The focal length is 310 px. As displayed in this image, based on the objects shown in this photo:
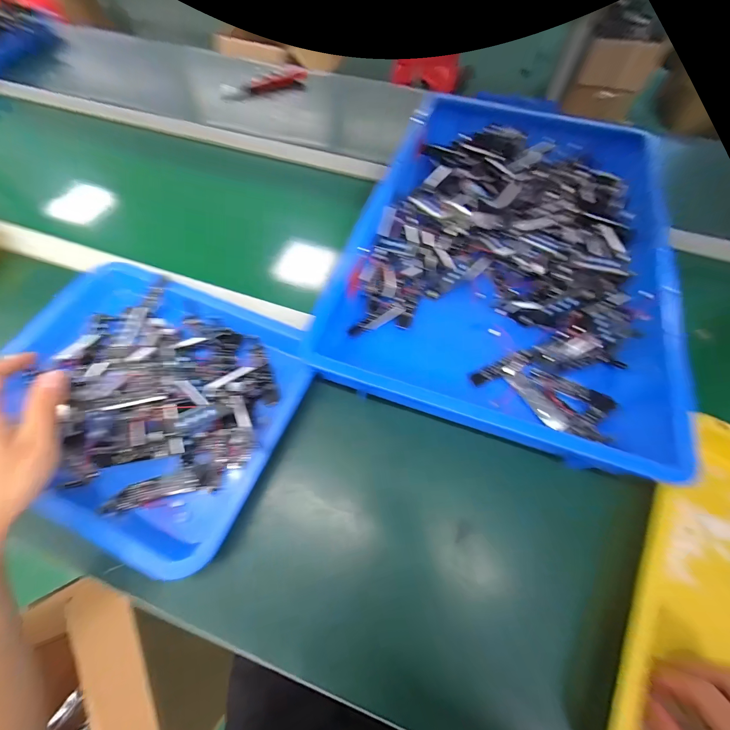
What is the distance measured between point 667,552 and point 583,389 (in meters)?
0.17

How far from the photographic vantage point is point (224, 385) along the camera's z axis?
0.978ft

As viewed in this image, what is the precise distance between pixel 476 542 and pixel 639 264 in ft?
1.32

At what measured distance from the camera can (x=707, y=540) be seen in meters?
0.30

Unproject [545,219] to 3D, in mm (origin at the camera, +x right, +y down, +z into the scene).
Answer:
(246, -198, 422)

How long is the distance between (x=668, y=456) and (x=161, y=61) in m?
1.25

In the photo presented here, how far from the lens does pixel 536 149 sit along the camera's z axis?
0.47m

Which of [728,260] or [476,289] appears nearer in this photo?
[476,289]

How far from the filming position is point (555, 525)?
0.33 meters

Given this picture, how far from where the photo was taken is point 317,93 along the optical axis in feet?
2.27

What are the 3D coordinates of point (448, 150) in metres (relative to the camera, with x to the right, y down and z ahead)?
(0.140, -0.358, 0.517)

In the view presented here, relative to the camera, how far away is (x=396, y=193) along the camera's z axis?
43.1cm

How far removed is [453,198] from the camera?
1.480 feet

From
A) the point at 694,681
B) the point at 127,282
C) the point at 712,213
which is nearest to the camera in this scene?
the point at 694,681

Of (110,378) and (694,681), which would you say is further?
(110,378)

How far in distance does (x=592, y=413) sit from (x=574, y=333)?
9.5 cm

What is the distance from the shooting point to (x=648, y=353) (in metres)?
0.32

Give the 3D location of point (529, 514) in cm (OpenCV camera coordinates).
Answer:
(18.7, 17.0, 35.3)

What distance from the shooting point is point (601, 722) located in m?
0.23

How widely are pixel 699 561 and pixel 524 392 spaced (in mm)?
219

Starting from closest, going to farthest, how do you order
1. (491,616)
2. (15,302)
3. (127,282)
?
(491,616) < (127,282) < (15,302)

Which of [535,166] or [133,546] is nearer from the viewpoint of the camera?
[133,546]

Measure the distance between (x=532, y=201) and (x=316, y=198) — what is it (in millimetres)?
777
